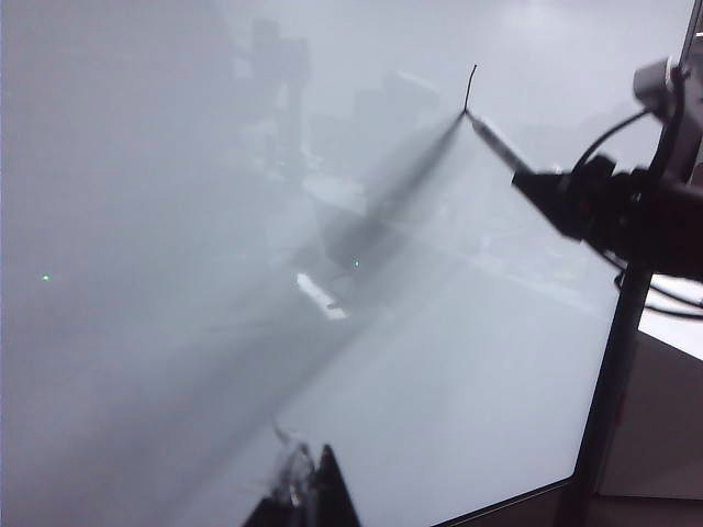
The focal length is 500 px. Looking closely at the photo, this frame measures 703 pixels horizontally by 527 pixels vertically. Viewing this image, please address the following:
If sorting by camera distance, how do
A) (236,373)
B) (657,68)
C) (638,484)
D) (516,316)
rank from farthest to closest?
(638,484)
(516,316)
(236,373)
(657,68)

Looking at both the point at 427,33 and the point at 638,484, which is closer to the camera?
the point at 427,33

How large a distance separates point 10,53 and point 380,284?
1.052 ft

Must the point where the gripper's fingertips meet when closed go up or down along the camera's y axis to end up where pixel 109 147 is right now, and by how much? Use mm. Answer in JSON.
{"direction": "up", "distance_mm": 113}

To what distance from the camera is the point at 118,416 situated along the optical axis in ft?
1.31

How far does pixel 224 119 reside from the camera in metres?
0.35

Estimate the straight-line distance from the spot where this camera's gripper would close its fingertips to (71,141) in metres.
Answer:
0.30

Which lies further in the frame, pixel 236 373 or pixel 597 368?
pixel 597 368

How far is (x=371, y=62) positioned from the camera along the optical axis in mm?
389

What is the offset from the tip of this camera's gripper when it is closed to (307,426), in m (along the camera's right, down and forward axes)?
(-0.044, 0.121, 0.396)

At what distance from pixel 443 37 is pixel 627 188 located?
19.6 cm

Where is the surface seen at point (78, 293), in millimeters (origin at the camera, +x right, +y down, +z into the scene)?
(-196, 20, 348)

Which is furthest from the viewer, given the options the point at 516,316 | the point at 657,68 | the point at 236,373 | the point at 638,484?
the point at 638,484

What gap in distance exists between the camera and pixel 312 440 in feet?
1.63

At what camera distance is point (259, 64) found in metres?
0.35

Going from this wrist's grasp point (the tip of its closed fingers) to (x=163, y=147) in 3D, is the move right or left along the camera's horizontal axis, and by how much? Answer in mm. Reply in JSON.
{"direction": "left", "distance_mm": 123}

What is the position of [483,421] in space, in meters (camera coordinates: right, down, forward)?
(0.149, 0.190, 0.606)

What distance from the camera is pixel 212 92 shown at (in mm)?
340

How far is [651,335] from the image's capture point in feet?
3.55

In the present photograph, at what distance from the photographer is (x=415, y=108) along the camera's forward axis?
1.384 feet

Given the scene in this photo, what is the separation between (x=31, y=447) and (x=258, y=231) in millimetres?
237

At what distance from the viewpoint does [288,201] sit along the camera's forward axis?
15.45 inches

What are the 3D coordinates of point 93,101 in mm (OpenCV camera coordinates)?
(-165, -101, 309)

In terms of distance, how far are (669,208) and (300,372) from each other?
1.059 feet

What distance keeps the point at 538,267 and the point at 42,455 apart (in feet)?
1.65

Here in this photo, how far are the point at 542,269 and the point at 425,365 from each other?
0.17 meters

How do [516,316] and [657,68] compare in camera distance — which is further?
[516,316]
